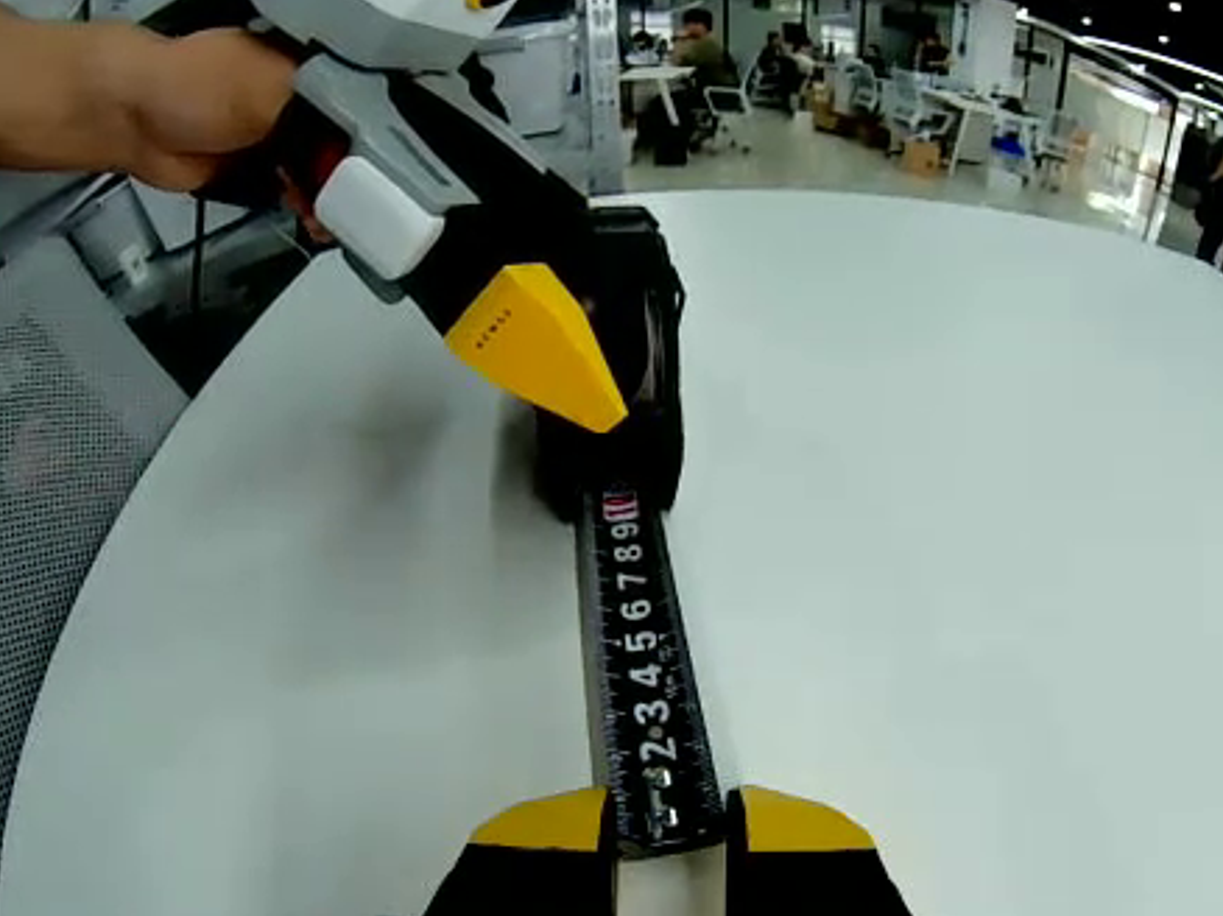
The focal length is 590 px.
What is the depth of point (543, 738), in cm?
13.6
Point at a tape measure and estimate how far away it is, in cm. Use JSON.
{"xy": [663, 788], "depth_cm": 11.0}
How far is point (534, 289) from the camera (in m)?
0.14
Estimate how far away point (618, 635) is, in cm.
13.9
